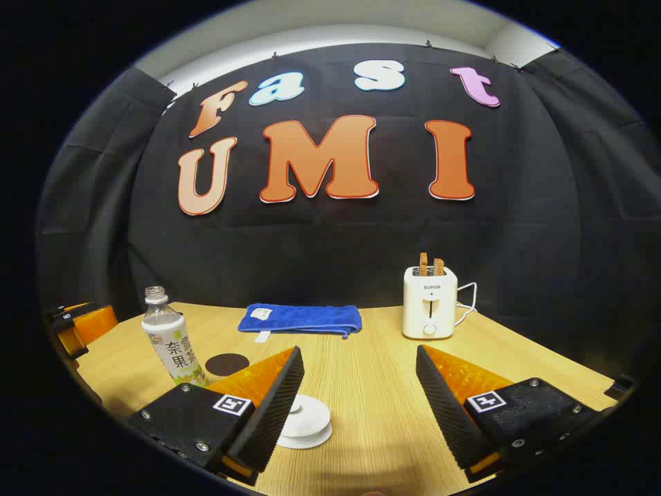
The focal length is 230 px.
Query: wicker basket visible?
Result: No
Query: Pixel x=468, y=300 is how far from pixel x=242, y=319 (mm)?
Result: Around 737 millimetres
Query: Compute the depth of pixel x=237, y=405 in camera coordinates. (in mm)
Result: Around 63 millimetres
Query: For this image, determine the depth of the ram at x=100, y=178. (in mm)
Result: Not found
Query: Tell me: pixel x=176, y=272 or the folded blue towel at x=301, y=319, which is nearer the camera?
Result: The folded blue towel at x=301, y=319
